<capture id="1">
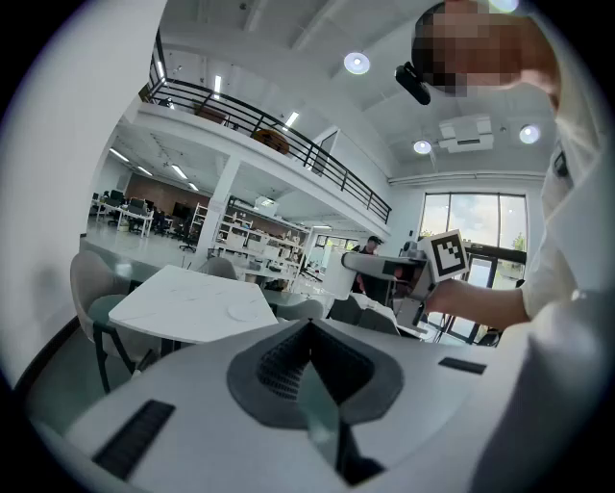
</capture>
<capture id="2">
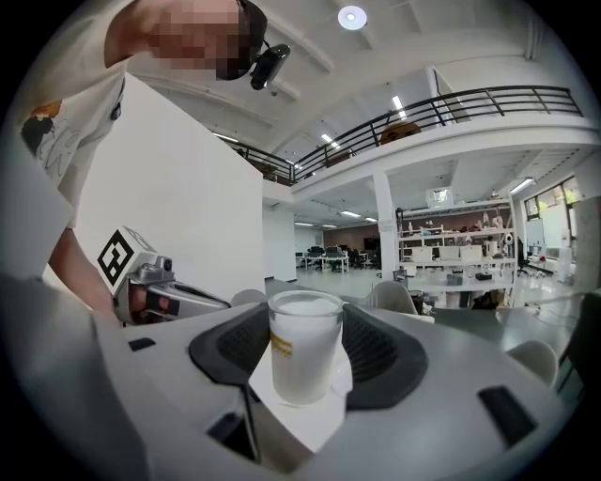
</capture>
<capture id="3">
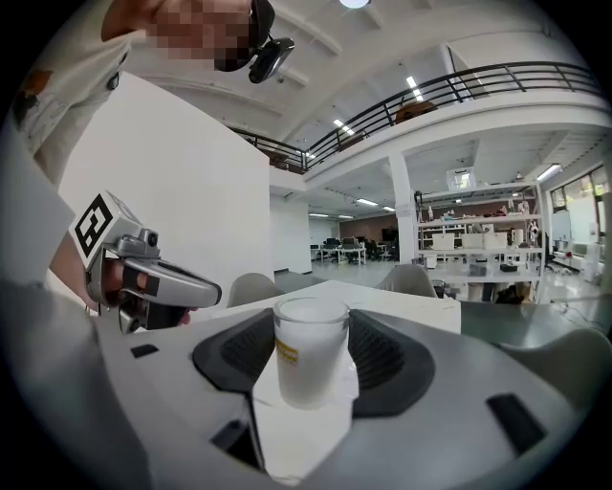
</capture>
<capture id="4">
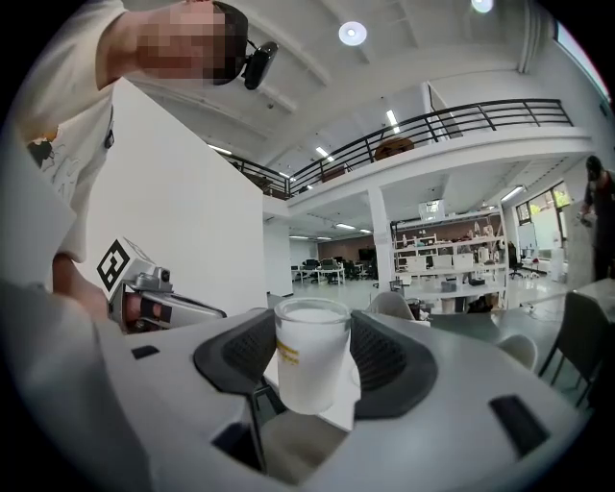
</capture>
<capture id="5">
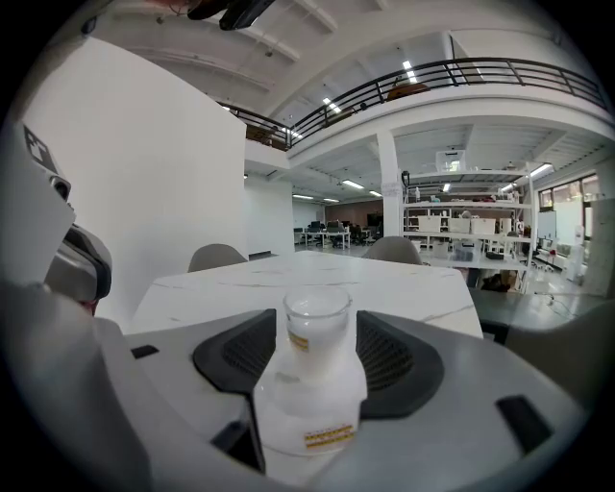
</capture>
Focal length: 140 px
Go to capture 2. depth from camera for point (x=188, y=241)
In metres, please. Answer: It's about 0.96 m away.
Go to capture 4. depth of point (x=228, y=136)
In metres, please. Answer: 4.77 m from the camera.
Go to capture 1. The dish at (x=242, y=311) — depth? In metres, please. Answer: Maybe 0.69 m.
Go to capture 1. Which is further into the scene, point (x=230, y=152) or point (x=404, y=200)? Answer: My answer is point (x=404, y=200).
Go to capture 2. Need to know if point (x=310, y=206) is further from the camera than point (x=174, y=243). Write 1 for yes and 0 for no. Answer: 1
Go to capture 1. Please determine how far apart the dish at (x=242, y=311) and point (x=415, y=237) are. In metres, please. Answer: The distance is about 5.41 m.
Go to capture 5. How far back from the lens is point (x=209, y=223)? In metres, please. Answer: Approximately 1.06 m.
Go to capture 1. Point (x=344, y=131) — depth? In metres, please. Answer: Depth: 3.68 m.
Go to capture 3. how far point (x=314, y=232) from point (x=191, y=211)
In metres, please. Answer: roughly 5.43 m
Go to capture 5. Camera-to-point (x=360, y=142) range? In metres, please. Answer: Approximately 2.26 m.
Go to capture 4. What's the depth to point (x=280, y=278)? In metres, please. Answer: It's about 5.17 m away.
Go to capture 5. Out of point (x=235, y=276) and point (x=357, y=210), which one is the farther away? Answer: Farther: point (x=357, y=210)
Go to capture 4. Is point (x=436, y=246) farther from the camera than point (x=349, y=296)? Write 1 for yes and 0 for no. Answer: 0
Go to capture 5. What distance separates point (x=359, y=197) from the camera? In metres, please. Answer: Looks like 6.41 m.
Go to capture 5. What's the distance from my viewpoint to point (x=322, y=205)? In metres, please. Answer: About 6.73 m from the camera.
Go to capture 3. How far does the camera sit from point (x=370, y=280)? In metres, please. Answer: About 3.85 m from the camera.
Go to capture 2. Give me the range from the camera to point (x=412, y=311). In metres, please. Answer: I'd estimate 0.77 m.
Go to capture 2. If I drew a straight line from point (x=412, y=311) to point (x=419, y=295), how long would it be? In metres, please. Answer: Around 1.35 m, point to point.
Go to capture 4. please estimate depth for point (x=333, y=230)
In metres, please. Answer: Around 6.65 m.
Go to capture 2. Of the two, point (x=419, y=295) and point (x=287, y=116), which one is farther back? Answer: Probably point (x=287, y=116).
